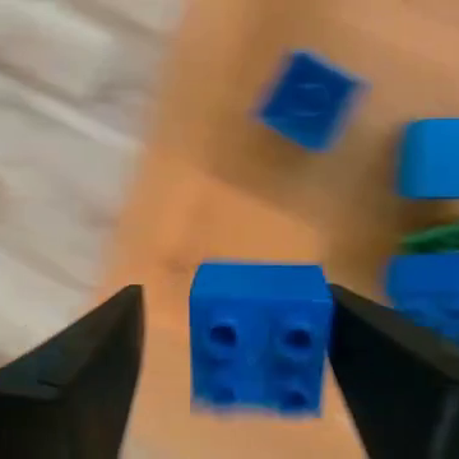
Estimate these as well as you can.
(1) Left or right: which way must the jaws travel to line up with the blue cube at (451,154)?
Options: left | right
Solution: right
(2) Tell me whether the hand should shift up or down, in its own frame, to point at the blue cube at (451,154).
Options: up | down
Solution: up
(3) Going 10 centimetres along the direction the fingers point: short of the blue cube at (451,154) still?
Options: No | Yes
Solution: No
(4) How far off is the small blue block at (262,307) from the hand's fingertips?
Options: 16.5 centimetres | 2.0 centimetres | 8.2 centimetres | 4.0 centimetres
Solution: 2.0 centimetres
